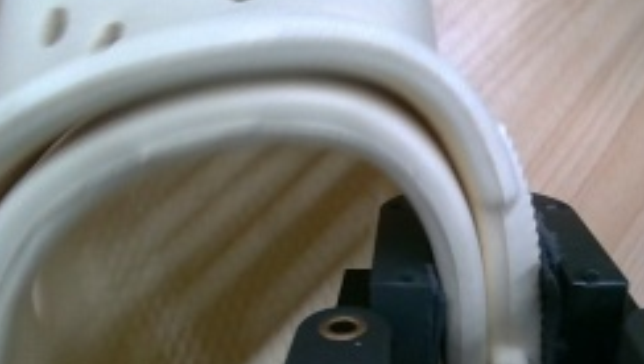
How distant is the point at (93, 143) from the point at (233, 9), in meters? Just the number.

0.029

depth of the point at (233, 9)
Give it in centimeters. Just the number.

9.3

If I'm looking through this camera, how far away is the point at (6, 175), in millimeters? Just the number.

87

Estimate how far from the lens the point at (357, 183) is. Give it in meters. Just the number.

0.170

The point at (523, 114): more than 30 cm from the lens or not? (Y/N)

N.

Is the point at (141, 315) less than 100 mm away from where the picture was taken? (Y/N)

N.

